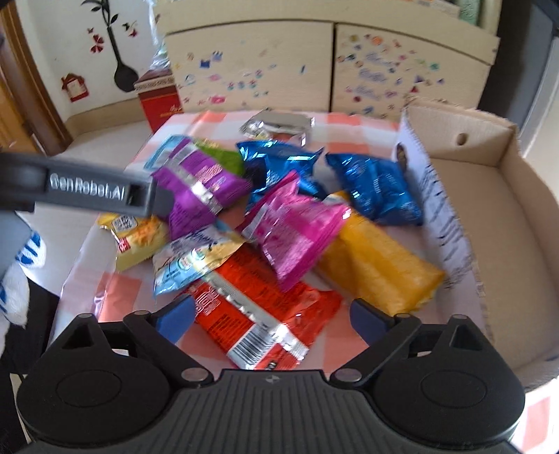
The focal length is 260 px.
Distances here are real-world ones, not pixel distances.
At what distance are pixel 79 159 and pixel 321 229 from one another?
1205 millimetres

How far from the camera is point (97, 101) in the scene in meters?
0.889

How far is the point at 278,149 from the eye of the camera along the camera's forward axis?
23.2 centimetres

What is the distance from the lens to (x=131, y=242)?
221mm

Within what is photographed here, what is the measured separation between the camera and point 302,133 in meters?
0.298

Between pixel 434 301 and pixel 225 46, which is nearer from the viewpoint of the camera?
pixel 434 301

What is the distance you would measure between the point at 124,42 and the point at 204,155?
932 millimetres

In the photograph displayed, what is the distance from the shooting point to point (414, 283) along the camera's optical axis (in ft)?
0.525

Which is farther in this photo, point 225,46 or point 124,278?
point 225,46

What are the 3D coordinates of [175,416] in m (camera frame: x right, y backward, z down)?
(-0.019, -0.041, 0.036)

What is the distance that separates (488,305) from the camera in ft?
0.565

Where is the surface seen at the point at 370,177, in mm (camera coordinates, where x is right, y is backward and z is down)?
(90, -219, -56)

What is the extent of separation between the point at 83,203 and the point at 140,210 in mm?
26

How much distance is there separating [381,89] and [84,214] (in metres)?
0.881

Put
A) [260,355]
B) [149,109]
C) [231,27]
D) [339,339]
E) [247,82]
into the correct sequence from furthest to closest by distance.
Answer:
[149,109], [247,82], [231,27], [339,339], [260,355]

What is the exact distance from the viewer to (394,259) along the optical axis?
6.63 inches

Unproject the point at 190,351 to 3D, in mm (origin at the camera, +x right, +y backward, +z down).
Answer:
(-64, -185, 89)

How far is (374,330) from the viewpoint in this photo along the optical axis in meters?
0.099

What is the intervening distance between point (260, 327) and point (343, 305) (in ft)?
0.230

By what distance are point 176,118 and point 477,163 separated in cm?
49.2

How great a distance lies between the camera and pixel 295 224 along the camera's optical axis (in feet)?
0.582

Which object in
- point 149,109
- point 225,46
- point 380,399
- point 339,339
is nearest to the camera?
point 380,399

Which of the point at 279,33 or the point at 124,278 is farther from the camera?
the point at 279,33
